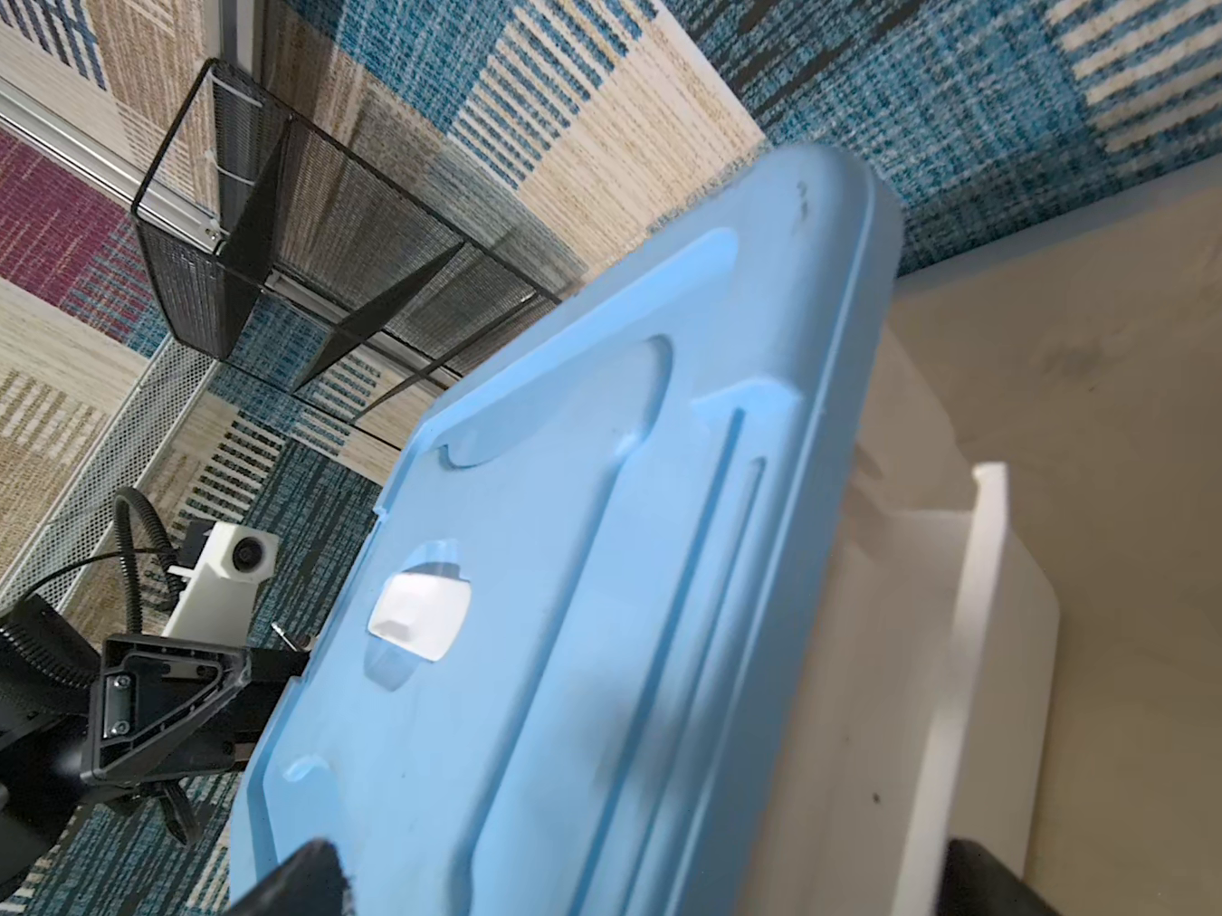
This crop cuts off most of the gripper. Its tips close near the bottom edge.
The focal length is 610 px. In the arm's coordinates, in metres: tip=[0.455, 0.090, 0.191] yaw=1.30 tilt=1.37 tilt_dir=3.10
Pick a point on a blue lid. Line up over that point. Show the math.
Blue lid: pixel (533, 782)
Going straight down, the gripper lands at: (634, 886)
Gap right in the image ≈ -0.020 m
Gap up in the image ≈ 0.019 m
Image right, in the arm's axes = (cos(yaw), sin(yaw)) = (cos(1.30), sin(1.30)) = (0.267, 0.964)
Image up, in the arm's axes = (-sin(yaw), cos(yaw)) = (-0.964, 0.267)
Move = gap right × image right + gap up × image up = -0.020 × (0.267, 0.964) + 0.019 × (-0.964, 0.267) = (-0.024, -0.014) m
Goal = tip + move = (0.455, 0.090) + (-0.024, -0.014) = (0.431, 0.076) m
Distance to move = √((-0.024)² + (-0.014)²) = 0.028 m
Lined up before moving (within 0.02 m)? 0.028 ≥ 0.02, so no
